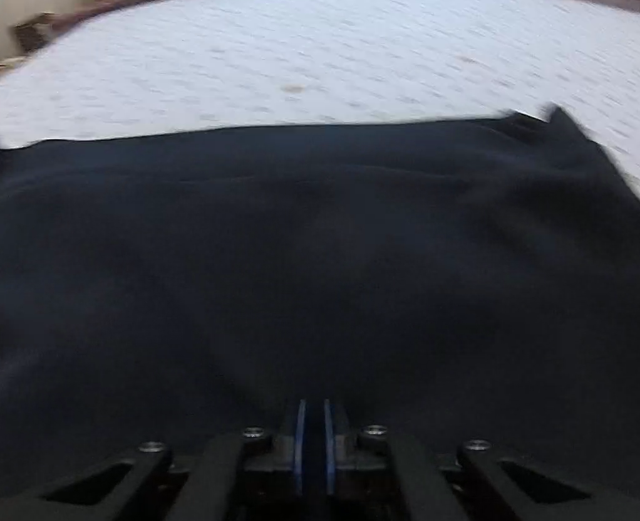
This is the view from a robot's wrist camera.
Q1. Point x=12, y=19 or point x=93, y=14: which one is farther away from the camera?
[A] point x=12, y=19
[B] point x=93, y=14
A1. A

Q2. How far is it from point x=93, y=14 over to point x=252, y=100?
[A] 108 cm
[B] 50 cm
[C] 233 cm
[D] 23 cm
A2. A

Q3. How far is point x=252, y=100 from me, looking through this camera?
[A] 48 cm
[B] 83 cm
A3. A

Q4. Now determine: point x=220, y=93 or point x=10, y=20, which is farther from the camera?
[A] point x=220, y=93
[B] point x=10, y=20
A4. B

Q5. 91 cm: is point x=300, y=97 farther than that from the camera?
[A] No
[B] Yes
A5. A

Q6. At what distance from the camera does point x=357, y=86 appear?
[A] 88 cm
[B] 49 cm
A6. B

